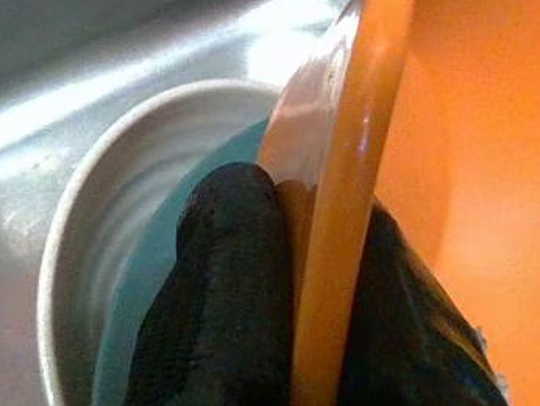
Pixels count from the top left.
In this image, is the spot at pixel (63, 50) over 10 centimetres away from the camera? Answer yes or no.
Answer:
yes
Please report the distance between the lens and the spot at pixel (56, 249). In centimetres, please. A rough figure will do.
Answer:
18
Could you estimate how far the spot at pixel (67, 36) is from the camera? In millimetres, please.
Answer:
284
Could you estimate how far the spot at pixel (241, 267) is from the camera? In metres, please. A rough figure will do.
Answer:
0.07
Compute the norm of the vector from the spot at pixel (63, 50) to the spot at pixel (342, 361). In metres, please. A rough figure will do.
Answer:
0.26
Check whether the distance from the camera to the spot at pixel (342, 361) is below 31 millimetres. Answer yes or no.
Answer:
no
